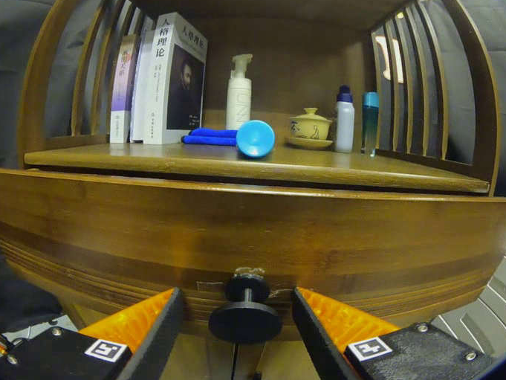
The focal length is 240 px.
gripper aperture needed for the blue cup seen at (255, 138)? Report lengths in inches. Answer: Looks like 1.2 inches.
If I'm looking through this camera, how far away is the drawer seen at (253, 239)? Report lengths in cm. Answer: About 13.3 centimetres.
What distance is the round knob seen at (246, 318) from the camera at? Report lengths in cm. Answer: It's 11.1 centimetres away.
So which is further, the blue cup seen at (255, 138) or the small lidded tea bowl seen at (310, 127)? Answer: It's the small lidded tea bowl.
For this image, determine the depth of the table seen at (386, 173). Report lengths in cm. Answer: Somewhere near 17.8 centimetres.
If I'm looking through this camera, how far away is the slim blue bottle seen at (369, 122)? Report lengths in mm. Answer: 407 millimetres from the camera.
